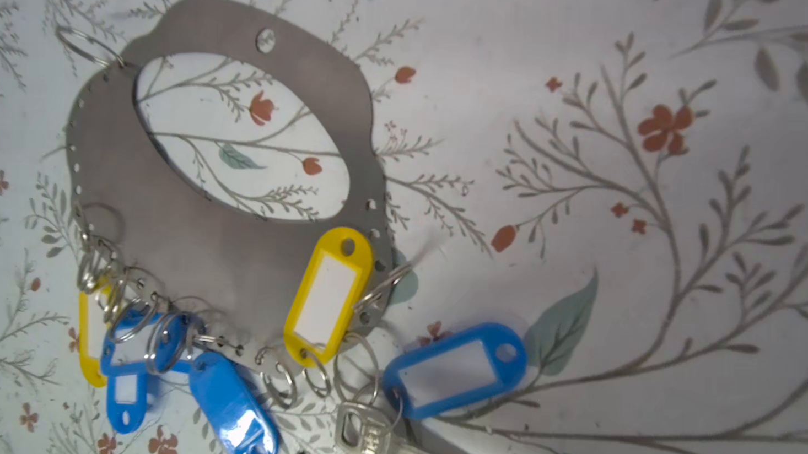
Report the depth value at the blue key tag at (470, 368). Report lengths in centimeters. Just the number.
11.9

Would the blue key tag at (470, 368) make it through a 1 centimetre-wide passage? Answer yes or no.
no

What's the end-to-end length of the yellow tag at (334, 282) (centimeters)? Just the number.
5.0

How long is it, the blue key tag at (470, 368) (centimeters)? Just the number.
4.8

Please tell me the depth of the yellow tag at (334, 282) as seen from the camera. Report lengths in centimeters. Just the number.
13.0

